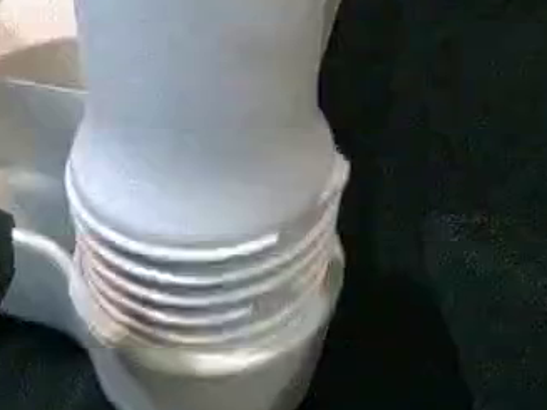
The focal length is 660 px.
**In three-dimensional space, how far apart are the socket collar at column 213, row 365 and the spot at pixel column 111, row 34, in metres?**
0.063 m

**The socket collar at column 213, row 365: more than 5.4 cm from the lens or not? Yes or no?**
yes

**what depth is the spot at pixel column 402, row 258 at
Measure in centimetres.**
19.3 cm

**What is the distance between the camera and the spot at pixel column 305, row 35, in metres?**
0.095 m

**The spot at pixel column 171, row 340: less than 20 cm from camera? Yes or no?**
yes

